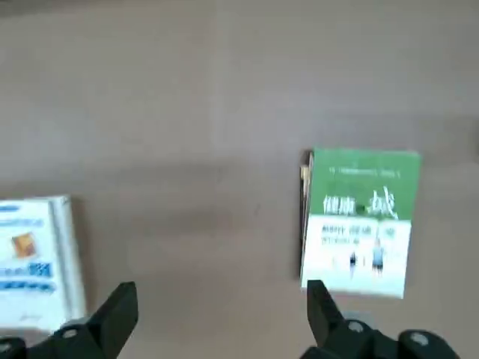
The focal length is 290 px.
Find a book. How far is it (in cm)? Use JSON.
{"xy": [358, 192], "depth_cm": 47.1}
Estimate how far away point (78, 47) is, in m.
0.499
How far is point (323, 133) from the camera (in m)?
0.502
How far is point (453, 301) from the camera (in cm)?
52.9
